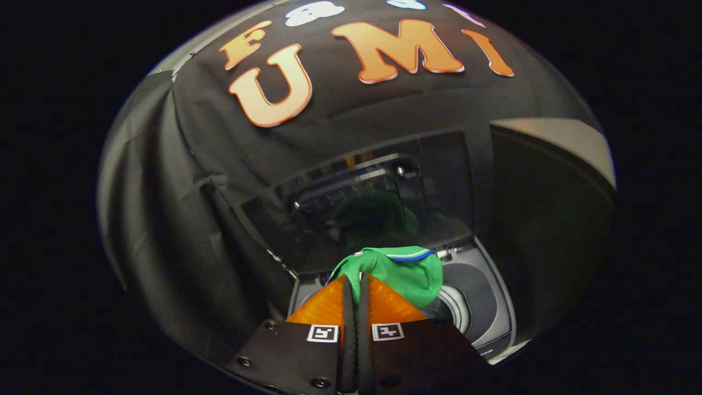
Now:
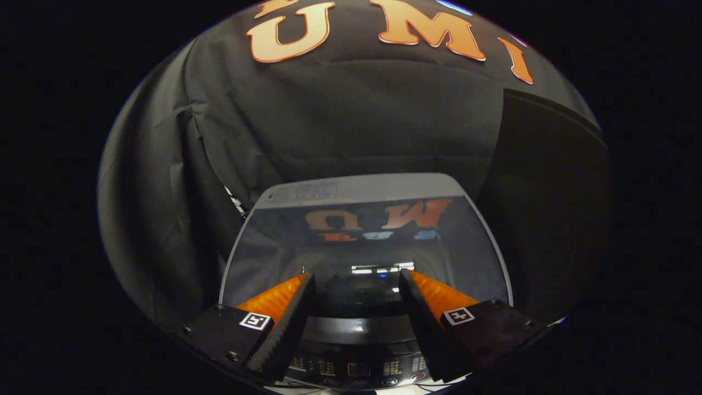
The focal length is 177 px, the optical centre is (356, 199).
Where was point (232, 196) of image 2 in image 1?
[274, 255]
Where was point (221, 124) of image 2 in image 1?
[245, 191]
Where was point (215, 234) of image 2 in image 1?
[265, 287]
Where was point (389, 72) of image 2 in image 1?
[384, 117]
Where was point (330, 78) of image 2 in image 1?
[333, 137]
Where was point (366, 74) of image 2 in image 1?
[364, 126]
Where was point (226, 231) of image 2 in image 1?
[272, 283]
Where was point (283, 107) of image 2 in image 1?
[299, 170]
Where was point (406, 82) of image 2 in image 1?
[402, 123]
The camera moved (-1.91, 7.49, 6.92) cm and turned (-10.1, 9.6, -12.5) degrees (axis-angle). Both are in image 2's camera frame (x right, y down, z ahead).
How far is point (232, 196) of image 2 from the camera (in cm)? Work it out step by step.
In image 1: (274, 255)
Lens distortion: too large to triangulate
Depth ≈ 60.7 cm
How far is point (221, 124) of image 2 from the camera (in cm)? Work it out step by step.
In image 1: (245, 191)
Lens distortion: too large to triangulate
Depth ≈ 44.5 cm
